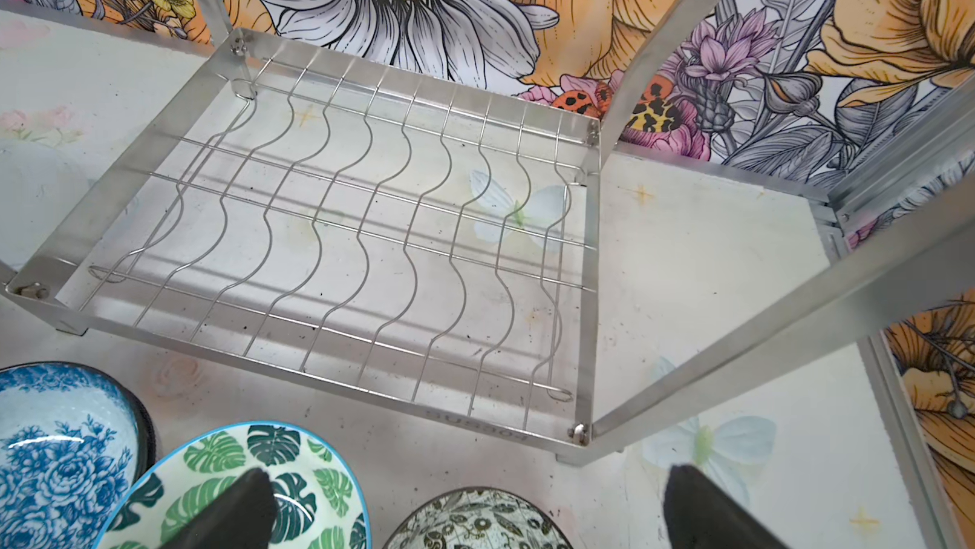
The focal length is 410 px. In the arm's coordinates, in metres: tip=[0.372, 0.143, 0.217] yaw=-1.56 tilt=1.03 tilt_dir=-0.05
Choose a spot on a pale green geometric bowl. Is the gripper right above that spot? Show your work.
Pale green geometric bowl: pixel (322, 537)
Going straight down, the gripper lands at: (437, 513)
Offset right in the picture ~ -0.063 m
Offset up in the picture ~ -0.009 m
Picture right, in the arm's axes = (cos(yaw), sin(yaw)) = (cos(-1.56), sin(-1.56)) = (0.011, -1.000)
Picture up, in the arm's axes = (-sin(yaw), cos(yaw)) = (1.000, 0.011)
Move = offset right * picture right + offset up * picture up = -0.063 * (0.011, -1.000) + (-0.009) * (1.000, 0.011) = (-0.010, 0.063) m
Goal = tip + move = (0.372, 0.143) + (-0.010, 0.063) = (0.362, 0.206) m
Distance to move = sqrt((-0.010)**2 + 0.063**2) = 0.064 m
Lined up (within 0.02 m)? 0.064 >= 0.02, so no
